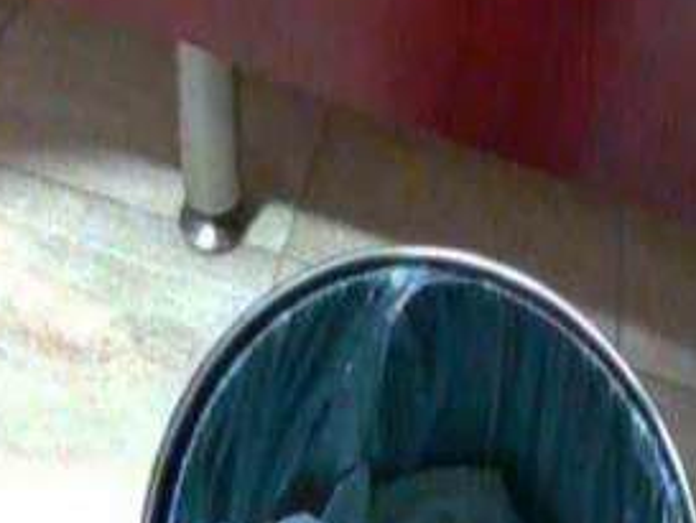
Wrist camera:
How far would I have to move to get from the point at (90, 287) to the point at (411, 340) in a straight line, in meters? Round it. It comes to 0.37 meters.
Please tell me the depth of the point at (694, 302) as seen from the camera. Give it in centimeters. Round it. I'd estimate 74 centimeters.
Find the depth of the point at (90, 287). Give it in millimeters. I'd say 716 millimeters.
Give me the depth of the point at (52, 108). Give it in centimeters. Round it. Somewhere near 80 centimeters.
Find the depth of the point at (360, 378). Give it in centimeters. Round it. 44 centimeters, roughly.
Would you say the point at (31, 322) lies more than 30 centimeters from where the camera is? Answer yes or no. Yes
